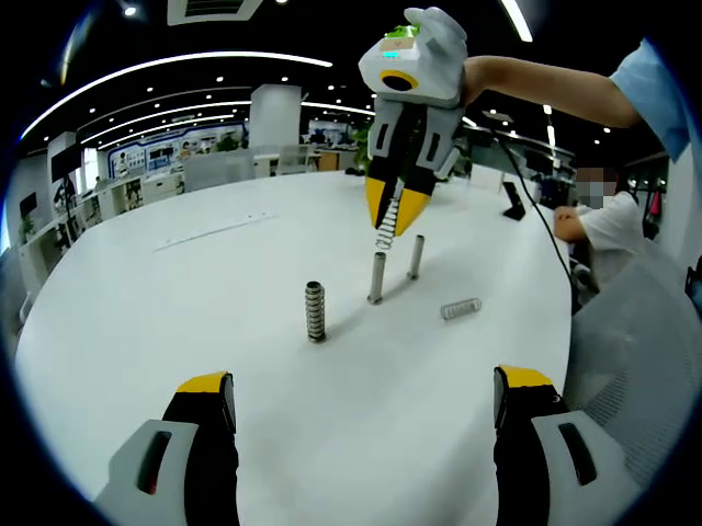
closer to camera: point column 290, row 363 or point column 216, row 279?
Point column 290, row 363.
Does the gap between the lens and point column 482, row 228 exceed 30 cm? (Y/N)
Y.
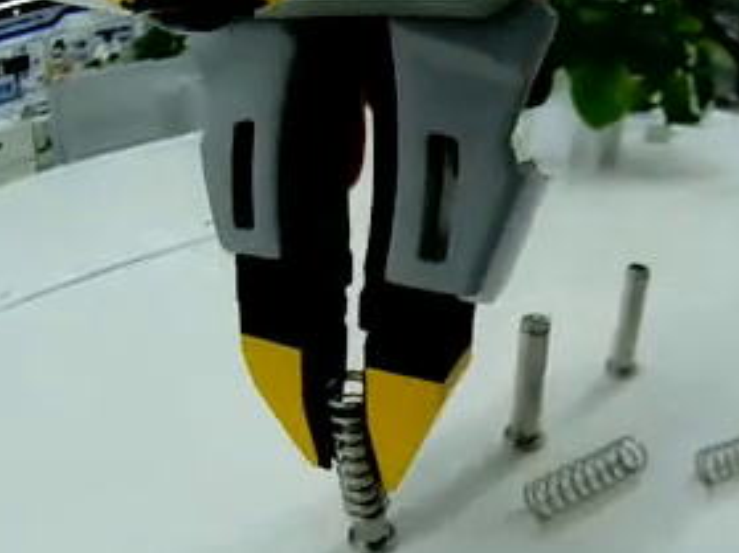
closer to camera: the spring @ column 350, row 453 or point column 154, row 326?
The spring @ column 350, row 453.
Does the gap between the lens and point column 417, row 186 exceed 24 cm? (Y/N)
N.
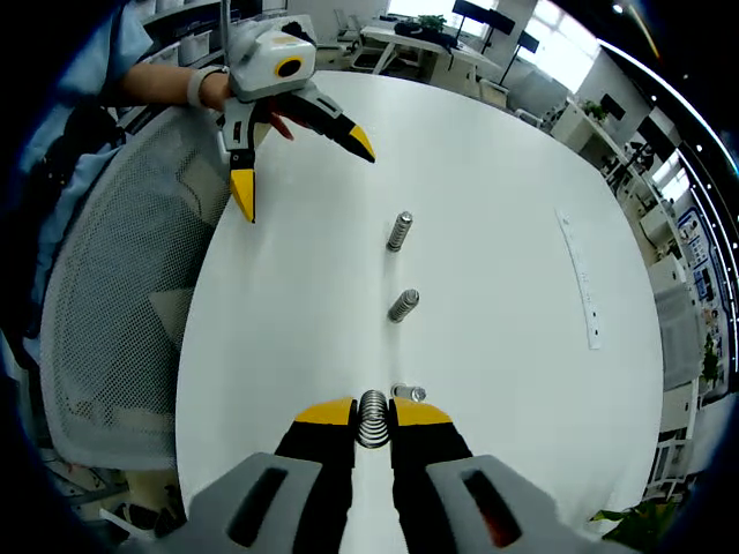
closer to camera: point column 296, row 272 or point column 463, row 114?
Point column 296, row 272.
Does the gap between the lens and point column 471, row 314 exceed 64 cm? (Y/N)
N.
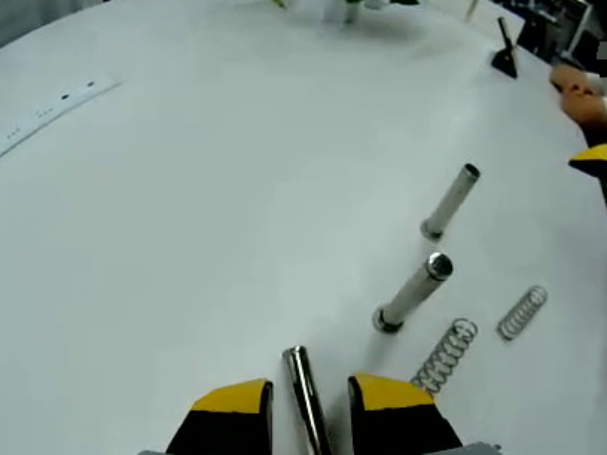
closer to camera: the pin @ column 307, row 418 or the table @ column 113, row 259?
The pin.
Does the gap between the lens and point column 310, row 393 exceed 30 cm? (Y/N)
N.
